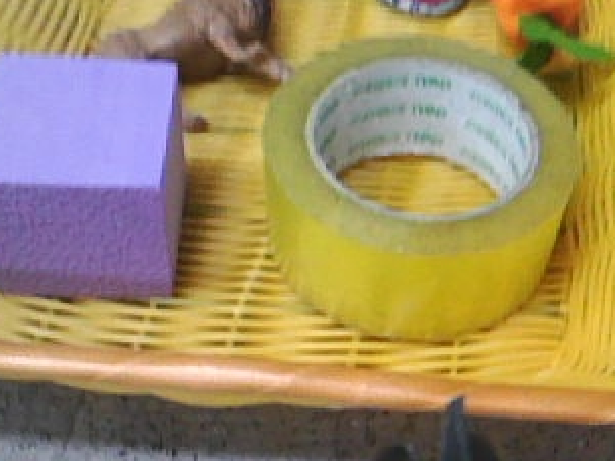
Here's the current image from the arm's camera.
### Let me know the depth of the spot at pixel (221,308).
35.6 centimetres.

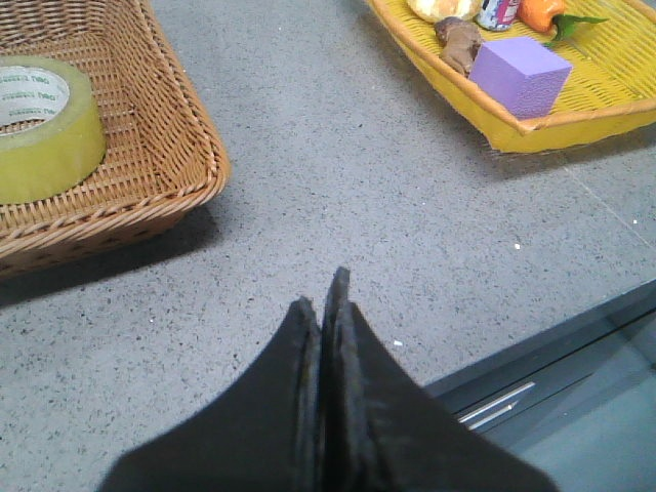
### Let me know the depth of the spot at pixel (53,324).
31.4 centimetres.

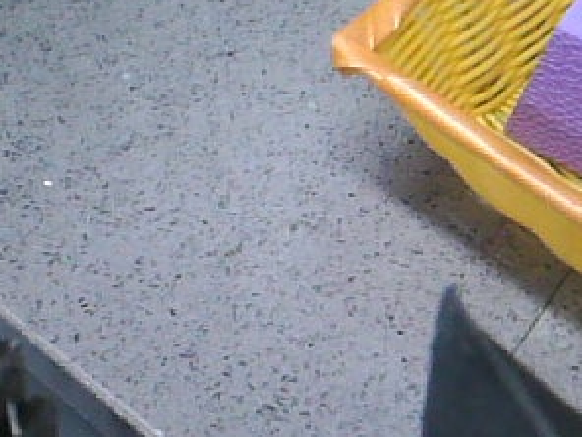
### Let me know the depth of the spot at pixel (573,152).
36.6 centimetres.

